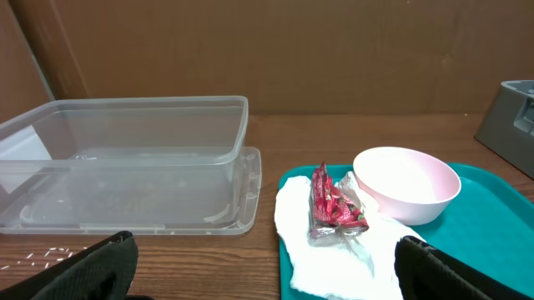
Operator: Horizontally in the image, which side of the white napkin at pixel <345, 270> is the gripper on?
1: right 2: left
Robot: 2
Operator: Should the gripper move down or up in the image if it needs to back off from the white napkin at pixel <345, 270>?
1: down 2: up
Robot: 2
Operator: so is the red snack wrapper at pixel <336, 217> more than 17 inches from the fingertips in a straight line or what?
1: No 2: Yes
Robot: 1
